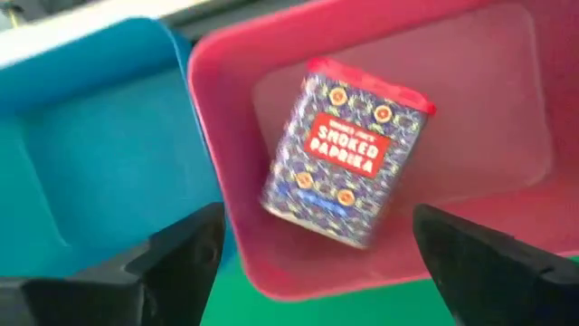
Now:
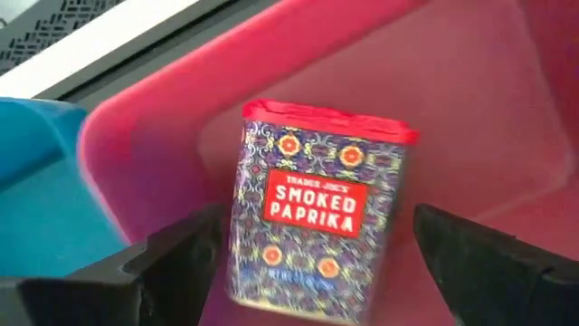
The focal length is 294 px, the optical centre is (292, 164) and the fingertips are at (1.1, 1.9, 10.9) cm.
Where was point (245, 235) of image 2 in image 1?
[287, 161]
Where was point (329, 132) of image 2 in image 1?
[371, 92]
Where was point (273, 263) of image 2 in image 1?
[304, 186]
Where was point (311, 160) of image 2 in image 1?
[351, 111]
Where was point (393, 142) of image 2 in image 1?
[416, 109]
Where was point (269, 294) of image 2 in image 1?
[295, 210]
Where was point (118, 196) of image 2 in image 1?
[206, 107]
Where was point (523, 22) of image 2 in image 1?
[535, 45]
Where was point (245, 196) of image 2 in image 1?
[294, 131]
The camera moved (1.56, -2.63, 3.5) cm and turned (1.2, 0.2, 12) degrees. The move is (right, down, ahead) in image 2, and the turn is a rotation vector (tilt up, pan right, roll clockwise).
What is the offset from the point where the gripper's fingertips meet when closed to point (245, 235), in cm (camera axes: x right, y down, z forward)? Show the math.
Same point in image 1: (287, 161)
Lens distortion: small
Without the rotation = (287, 161) rotated by (-1.2, -0.2, -12) degrees = (286, 168)
Parallax in y = 168 - 235 = -67 px
Pixels from centre = 168 - 164 = 4 px
Depth = (focal length * move down - pixels from centre * move ahead) / parallax = (294 * (-2.63) - 4 * 3.5) / (-67) = (-773.22 - 14) / (-67) = -787.22 / (-67) = 11.7 cm
Right of the camera = (x - centre x) * depth / focal length = (245 - 292) * 11.7 / 294 = -1.9 cm
Down from the camera = (y - centre y) * depth / focal length = (235 - 164) * 11.7 / 294 = 2.8 cm
From the fingertips = (right, down, depth) - fingertips = (-1.9, 2.8, 11.7) - (1.1, 1.9, 10.9) = (-3.0, 0.9, 0.8) cm
Between the fingers? maybe
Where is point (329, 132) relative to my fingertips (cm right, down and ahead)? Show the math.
Same point in image 1: (371, 92)
Lens distortion: small
Without the rotation = (371, 92) rotated by (-1.2, -0.2, -12) degrees = (354, 84)
Parallax in y = 84 - 132 = -48 px
Pixels from centre = 84 - 164 = -80 px
Depth = (focal length * move down - pixels from centre * move ahead) / parallax = (294 * (-2.63) - (-80) * 3.5) / (-48) = (-773.22 - (-280)) / (-48) = -493.22 / (-48) = 10.3 cm
Right of the camera = (x - centre x) * depth / focal length = (329 - 292) * 10.3 / 294 = 1.3 cm
Down from the camera = (y - centre y) * depth / focal length = (132 - 164) * 10.3 / 294 = -1.1 cm
From the fingertips = (right, down, depth) - fingertips = (1.3, -1.1, 10.3) - (1.1, 1.9, 10.9) = (0.2, -3.0, -0.6) cm
Between the fingers? no
